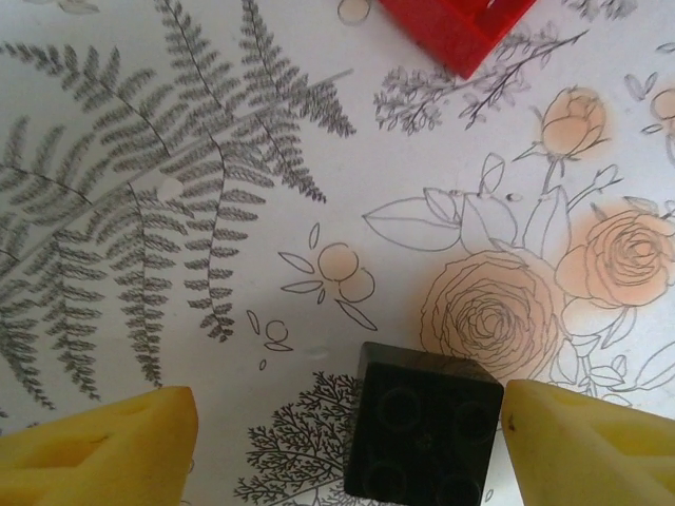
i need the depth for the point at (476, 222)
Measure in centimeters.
about 10.9 cm
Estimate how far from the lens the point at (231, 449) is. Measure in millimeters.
about 111 mm
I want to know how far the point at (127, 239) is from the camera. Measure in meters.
about 0.109 m
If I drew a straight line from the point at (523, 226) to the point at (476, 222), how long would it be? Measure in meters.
about 0.013 m
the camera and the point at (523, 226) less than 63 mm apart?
no
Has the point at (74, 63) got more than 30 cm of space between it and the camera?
no
